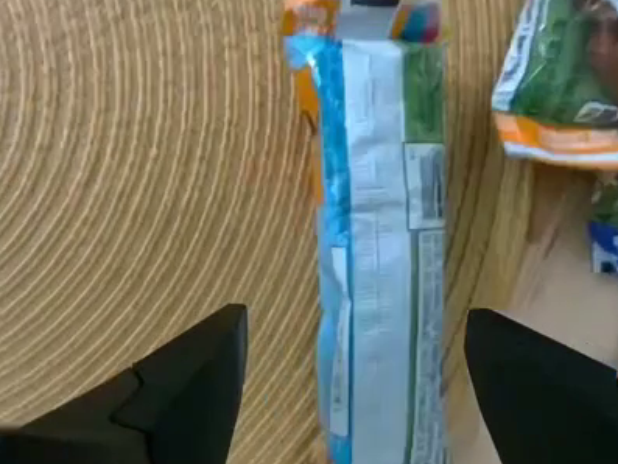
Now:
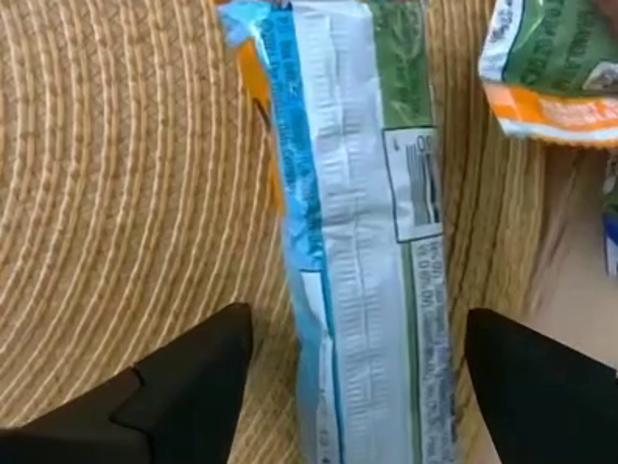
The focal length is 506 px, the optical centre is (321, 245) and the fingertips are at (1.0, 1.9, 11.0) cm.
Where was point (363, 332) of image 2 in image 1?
[375, 298]
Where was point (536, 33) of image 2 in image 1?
[537, 76]
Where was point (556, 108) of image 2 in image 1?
[550, 135]
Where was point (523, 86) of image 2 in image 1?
[526, 116]
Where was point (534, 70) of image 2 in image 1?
[535, 105]
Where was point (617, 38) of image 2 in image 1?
[601, 84]
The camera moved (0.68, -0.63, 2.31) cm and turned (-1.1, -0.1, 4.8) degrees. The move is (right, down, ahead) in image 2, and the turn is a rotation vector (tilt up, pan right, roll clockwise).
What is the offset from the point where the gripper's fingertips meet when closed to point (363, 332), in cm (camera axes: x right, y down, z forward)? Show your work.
In image 1: (375, 298)
Lens distortion: small
Without the rotation = (375, 298) rotated by (1.1, 0.1, -4.8) degrees = (380, 283)
Disparity in y = 283 - 332 = -49 px
Pixels from centre = 283 - 245 = 38 px
Depth = (focal length * move down - pixels from centre * move ahead) / disparity = (506 * (-0.63) - 38 * 2.31) / (-49) = (-318.78 - 87.78) / (-49) = -406.56 / (-49) = 8.3 cm
Right of the camera = (x - centre x) * depth / focal length = (363 - 321) * 8.3 / 506 = 0.7 cm
Down from the camera = (y - centre y) * depth / focal length = (332 - 245) * 8.3 / 506 = 1.4 cm
Offset = (right, down, depth) - fingertips = (0.7, 1.4, 8.3) - (1.0, 1.9, 11.0) = (-0.3, -0.5, -2.7) cm
Between the fingers? maybe
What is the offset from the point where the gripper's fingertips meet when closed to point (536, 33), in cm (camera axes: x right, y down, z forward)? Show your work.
In image 1: (537, 76)
Lens distortion: small
Without the rotation = (537, 76) rotated by (1.1, 0.1, -4.8) degrees = (524, 47)
Disparity in y = 47 - 33 = 14 px
Pixels from centre = 47 - 245 = -198 px
Depth = (focal length * move down - pixels from centre * move ahead) / disparity = (506 * (-0.63) - (-198) * 2.31) / 14 = (-318.78 - (-457.38)) / 14 = 138.6 / 14 = 9.9 cm
Right of the camera = (x - centre x) * depth / focal length = (536 - 321) * 9.9 / 506 = 4.2 cm
Down from the camera = (y - centre y) * depth / focal length = (33 - 245) * 9.9 / 506 = -4.1 cm
Offset = (right, down, depth) - fingertips = (4.2, -4.1, 9.9) - (1.0, 1.9, 11.0) = (3.2, -6.0, -1.1) cm
Between the fingers? no
